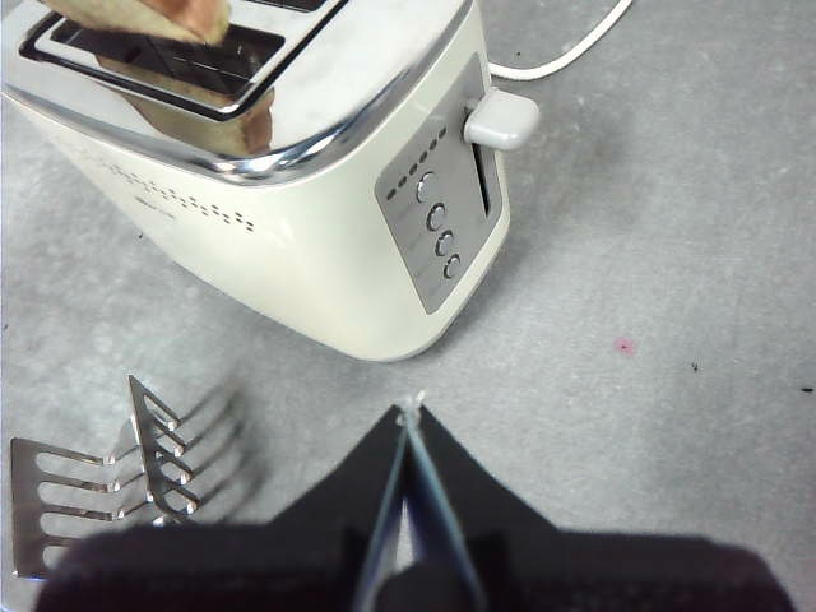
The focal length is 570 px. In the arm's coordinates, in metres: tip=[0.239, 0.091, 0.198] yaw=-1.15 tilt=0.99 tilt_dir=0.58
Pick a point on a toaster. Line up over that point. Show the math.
Toaster: pixel (310, 160)
Where the gripper would land: (498, 567)
Error right in the picture: about -0.043 m
Error up in the picture: about 0.106 m
Picture right, in the arm's axes = (cos(yaw), sin(yaw)) = (cos(-1.15), sin(-1.15)) = (0.408, -0.913)
Picture up, in the arm's axes = (-sin(yaw), cos(yaw)) = (0.913, 0.408)
Move = error right * picture right + error up * picture up = -0.043 * (0.408, -0.913) + 0.106 * (0.913, 0.408) = (0.079, 0.083) m
New position = tip + move = (0.239, 0.091) + (0.079, 0.083) = (0.318, 0.174) m
Length of the move = sqrt(0.079^2 + 0.083^2) = 0.115 m
Already lined up (within 0.02 m)? 0.115 >= 0.02, so no
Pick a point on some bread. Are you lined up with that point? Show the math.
Bread: pixel (180, 19)
Where the gripper would land: (498, 567)
Error right in the picture: about -0.078 m
Error up in the picture: about 0.139 m
Picture right, in the arm's axes = (cos(yaw), sin(yaw)) = (cos(-1.15), sin(-1.15)) = (0.408, -0.913)
Picture up, in the arm's axes = (-sin(yaw), cos(yaw)) = (0.913, 0.408)
Move = error right * picture right + error up * picture up = -0.078 * (0.408, -0.913) + 0.139 * (0.913, 0.408) = (0.095, 0.128) m
New position = tip + move = (0.239, 0.091) + (0.095, 0.128) = (0.334, 0.219) m
Length of the move = sqrt(0.095^2 + 0.128^2) = 0.159 m
Lined up (within 0.02 m)? 0.159 >= 0.02, so no
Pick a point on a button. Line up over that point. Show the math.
Button: pixel (437, 213)
Where the gripper would land: (498, 567)
Error right in the picture: about -0.008 m
Error up in the picture: about 0.136 m
Picture right, in the arm's axes = (cos(yaw), sin(yaw)) = (cos(-1.15), sin(-1.15)) = (0.408, -0.913)
Picture up, in the arm's axes = (-sin(yaw), cos(yaw)) = (0.913, 0.408)
Move = error right * picture right + error up * picture up = -0.008 * (0.408, -0.913) + 0.136 * (0.913, 0.408) = (0.121, 0.063) m
New position = tip + move = (0.239, 0.091) + (0.121, 0.063) = (0.360, 0.154) m
Length of the move = sqrt(0.121^2 + 0.063^2) = 0.136 m
Already lined up (within 0.02 m)? 0.136 >= 0.02, so no
